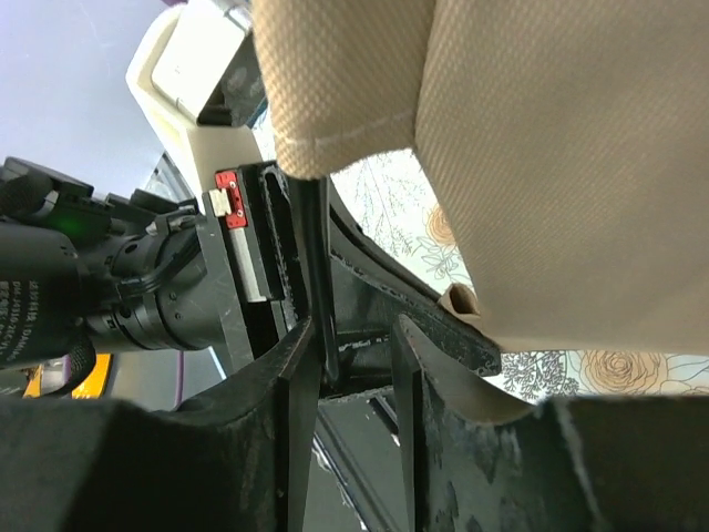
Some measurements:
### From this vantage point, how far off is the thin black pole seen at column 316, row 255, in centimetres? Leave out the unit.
11.2

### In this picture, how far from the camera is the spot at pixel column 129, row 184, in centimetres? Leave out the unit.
70.4

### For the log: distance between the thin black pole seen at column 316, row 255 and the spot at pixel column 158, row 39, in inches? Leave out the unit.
3.9

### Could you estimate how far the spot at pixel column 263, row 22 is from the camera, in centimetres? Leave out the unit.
6.6

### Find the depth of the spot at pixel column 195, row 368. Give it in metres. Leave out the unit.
0.499

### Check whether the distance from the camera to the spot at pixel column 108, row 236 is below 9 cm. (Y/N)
N.

